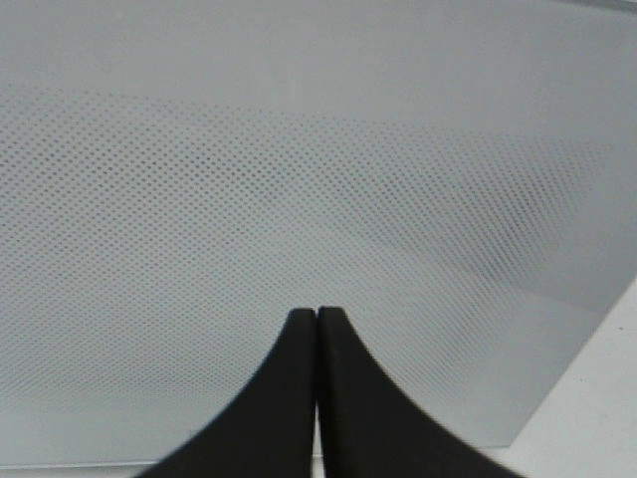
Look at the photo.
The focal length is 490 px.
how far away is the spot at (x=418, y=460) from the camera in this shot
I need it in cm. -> Approx. 6.0 centimeters
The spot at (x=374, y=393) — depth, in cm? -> Approx. 8.0 centimeters
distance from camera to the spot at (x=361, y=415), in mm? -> Approx. 73 millimeters
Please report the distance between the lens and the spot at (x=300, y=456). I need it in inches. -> Approx. 2.4 inches
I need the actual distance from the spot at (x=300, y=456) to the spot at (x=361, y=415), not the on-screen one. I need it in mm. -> Approx. 14 millimeters
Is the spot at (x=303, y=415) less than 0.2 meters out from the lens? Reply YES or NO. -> YES
